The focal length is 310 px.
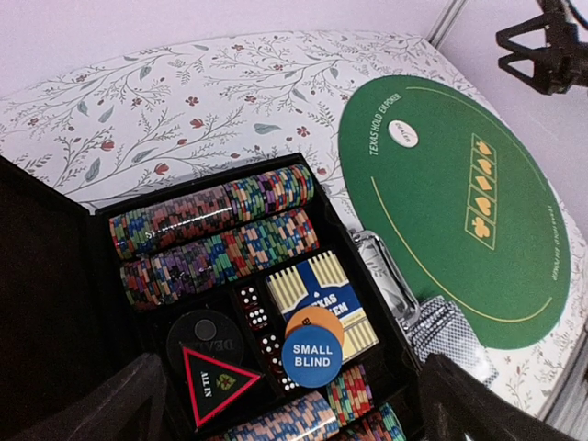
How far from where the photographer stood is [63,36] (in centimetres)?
29.1

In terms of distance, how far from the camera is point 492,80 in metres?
0.585

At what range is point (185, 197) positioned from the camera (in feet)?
0.804

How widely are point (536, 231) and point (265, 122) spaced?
1.488 ft

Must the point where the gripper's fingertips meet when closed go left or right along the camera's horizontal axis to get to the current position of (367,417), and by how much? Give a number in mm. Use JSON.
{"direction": "right", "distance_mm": 59}

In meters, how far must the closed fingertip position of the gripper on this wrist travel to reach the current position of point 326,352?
0.141

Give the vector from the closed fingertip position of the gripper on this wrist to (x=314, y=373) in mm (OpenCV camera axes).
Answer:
(17, 65, 119)

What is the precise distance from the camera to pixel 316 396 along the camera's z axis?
0.664 feet

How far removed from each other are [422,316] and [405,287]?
0.112ft

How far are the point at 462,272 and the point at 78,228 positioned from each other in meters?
0.389

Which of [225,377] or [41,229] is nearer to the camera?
[41,229]

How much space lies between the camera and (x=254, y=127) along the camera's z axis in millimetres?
356

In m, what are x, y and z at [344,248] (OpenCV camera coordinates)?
(0.046, 0.028, 0.269)

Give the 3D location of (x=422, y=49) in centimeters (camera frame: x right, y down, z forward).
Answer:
(29.6, -37.9, 59.8)

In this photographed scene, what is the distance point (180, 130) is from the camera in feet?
1.081

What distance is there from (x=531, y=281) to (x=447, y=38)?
2.038 feet

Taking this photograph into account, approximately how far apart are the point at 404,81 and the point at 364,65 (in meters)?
0.077

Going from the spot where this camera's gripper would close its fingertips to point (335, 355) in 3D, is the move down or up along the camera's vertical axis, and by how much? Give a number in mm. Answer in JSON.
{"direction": "down", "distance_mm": 54}

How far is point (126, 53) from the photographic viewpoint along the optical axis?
37.3 centimetres

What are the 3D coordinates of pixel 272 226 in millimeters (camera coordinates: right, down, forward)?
(-15, 8, 252)

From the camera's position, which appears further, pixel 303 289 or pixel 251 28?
pixel 251 28

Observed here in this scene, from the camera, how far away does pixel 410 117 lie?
44.1 centimetres

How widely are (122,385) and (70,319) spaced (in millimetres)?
132

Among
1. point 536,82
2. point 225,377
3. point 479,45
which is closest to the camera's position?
point 225,377

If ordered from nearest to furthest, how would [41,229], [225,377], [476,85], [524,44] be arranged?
1. [41,229]
2. [225,377]
3. [524,44]
4. [476,85]

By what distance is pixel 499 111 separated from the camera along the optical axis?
601 millimetres

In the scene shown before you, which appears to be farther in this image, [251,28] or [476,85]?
[476,85]
